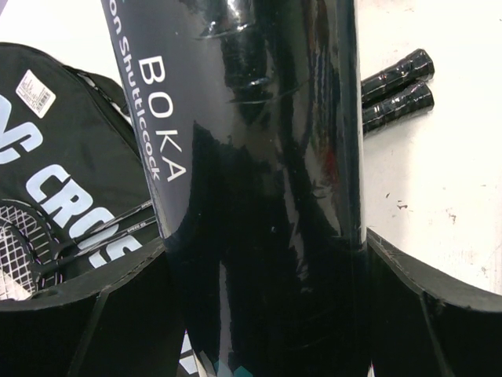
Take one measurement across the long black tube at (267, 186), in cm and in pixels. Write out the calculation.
Physical span ≈ 6.1 cm
Opposite edges: (151, 192), (360, 182)
Apparent span = √((360 − 151)² + (192 − 182)²) = 209 px
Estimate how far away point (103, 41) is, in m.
0.439
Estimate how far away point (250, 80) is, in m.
0.079
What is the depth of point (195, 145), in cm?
8.5
